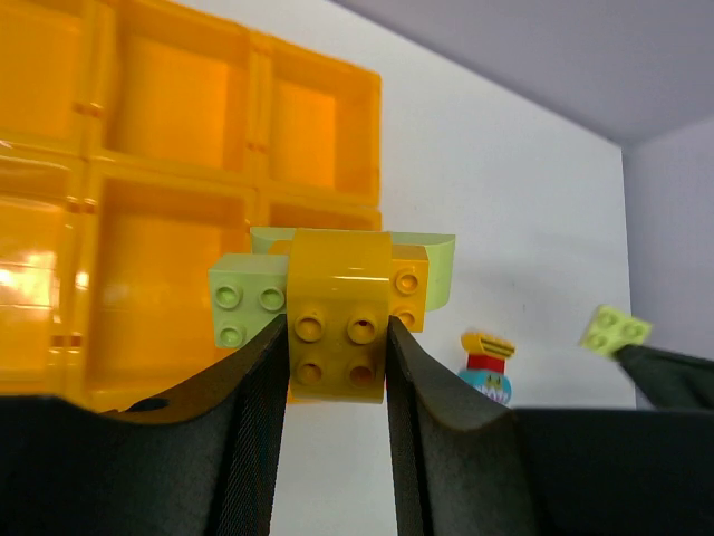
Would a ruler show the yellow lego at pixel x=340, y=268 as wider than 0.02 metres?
yep
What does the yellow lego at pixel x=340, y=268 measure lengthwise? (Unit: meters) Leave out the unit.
0.055
